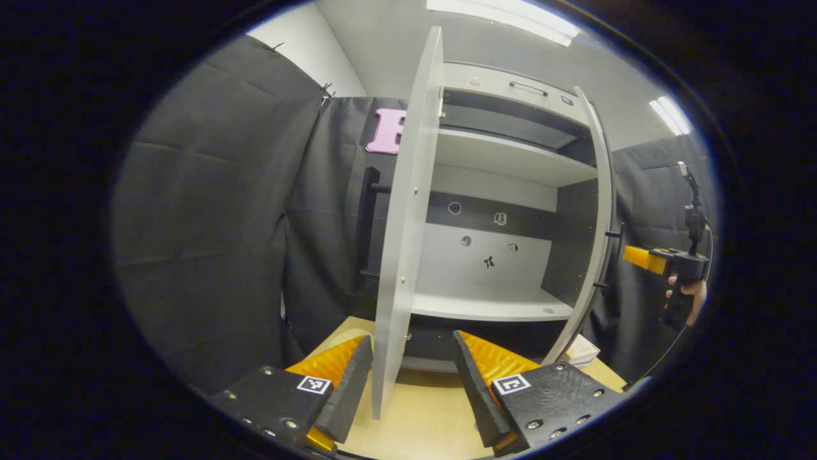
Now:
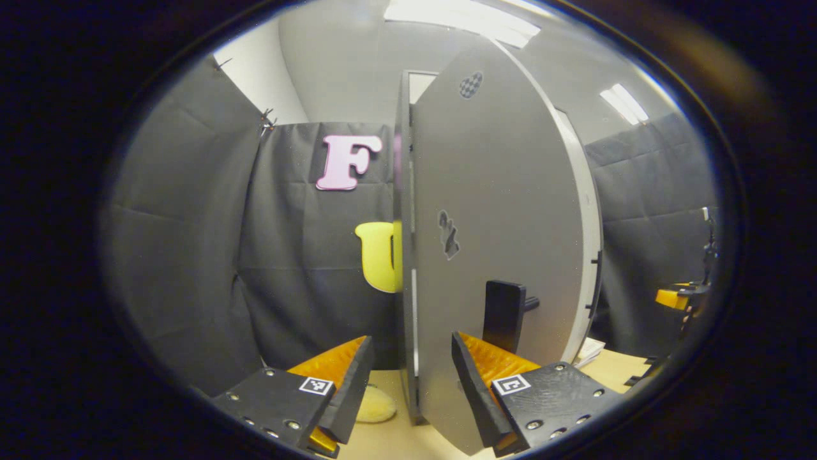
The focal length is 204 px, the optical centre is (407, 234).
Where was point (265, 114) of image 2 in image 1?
[325, 87]
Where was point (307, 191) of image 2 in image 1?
[357, 152]
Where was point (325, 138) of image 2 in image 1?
[377, 110]
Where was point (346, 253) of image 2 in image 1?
[382, 206]
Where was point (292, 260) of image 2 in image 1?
[335, 207]
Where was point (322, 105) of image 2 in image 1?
[379, 83]
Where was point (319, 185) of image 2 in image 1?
[368, 148]
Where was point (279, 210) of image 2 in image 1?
[331, 165]
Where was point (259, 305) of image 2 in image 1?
[297, 240]
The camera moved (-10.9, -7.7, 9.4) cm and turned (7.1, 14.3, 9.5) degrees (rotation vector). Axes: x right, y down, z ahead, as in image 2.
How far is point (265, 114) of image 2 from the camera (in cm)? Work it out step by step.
Same point in image 1: (325, 87)
Lens distortion: too large to triangulate
Depth ≈ 74.8 cm
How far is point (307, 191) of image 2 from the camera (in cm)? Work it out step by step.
Same point in image 1: (357, 152)
Lens distortion: too large to triangulate
Depth ≈ 75.3 cm
